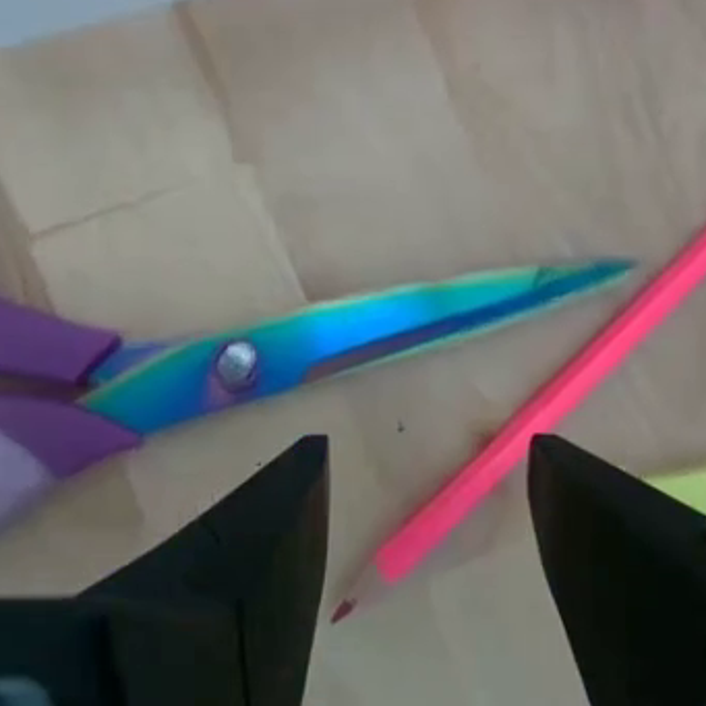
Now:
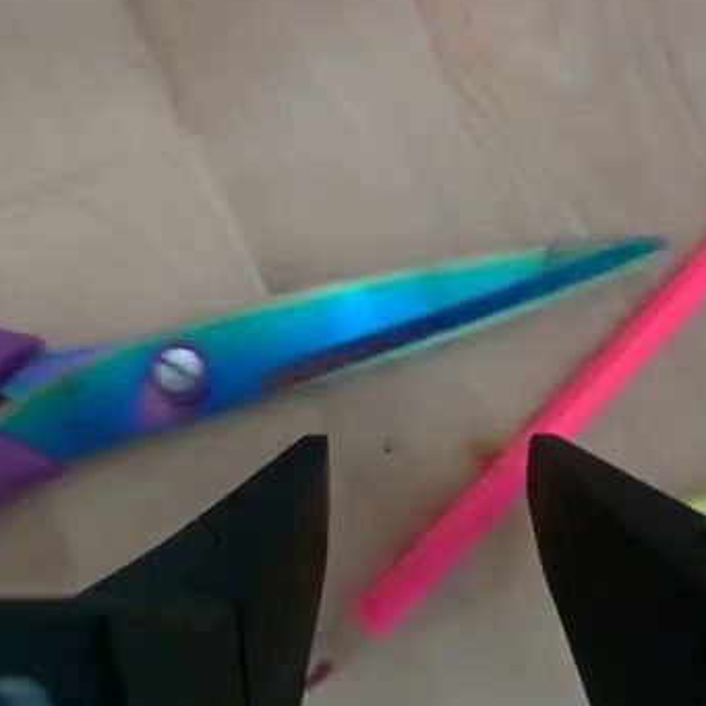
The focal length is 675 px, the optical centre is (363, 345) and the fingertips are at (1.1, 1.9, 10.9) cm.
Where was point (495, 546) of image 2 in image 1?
[490, 510]
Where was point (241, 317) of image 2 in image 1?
[283, 321]
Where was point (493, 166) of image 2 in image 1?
[496, 194]
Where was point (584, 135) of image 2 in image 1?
[573, 167]
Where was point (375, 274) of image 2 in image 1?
[395, 286]
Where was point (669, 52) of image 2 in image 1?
[648, 99]
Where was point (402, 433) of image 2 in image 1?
[413, 416]
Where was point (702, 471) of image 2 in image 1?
[661, 453]
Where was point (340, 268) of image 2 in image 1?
[366, 278]
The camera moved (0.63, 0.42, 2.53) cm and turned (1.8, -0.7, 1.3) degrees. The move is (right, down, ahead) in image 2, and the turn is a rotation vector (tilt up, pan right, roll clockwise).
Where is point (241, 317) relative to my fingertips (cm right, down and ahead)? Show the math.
In image 1: (283, 321)
Lens distortion: small
Corrected for the turn = (283, 321) rotated by (-1.8, 0.7, -1.3) degrees = (291, 344)
Parallax in x = 291 - 241 = 50 px
Pixels from centre = 291 - 363 = -72 px
Depth = (focal length × move right - pixels from centre × move ahead) / parallax = (675 × 0.63 - (-72) × 2.53) / 50 = (425.25 - (-182.16)) / 50 = 607.41 / 50 = 12.1 cm
Right of the camera = (x - centre x) × depth / focal length = (241 - 363) × 12.1 / 675 = -2.2 cm
Down from the camera = (y - centre y) × depth / focal length = (317 - 345) × 12.1 / 675 = -0.5 cm
From the fingertips = (right, down, depth) - fingertips = (-2.2, -0.5, 12.1) - (1.1, 1.9, 10.9) = (-3.3, -2.4, 1.2) cm
Between the fingers? no
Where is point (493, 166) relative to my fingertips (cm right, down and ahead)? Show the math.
In image 1: (496, 194)
Lens distortion: small
Corrected for the turn = (496, 194) rotated by (-1.8, 0.7, -1.3) degrees = (500, 213)
Parallax in y = 213 - 166 = 47 px
Pixels from centre = 213 - 345 = -132 px
Depth = (focal length × move down - pixels from centre × move ahead) / parallax = (675 × 0.42 - (-132) × 2.53) / 47 = (283.5 - (-333.96)) / 47 = 617.46 / 47 = 13.1 cm
Right of the camera = (x - centre x) × depth / focal length = (493 - 363) × 13.1 / 675 = 2.5 cm
Down from the camera = (y - centre y) × depth / focal length = (166 - 345) × 13.1 / 675 = -3.5 cm
From the fingertips = (right, down, depth) - fingertips = (2.5, -3.5, 13.1) - (1.1, 1.9, 10.9) = (1.4, -5.4, 2.2) cm
Between the fingers? no
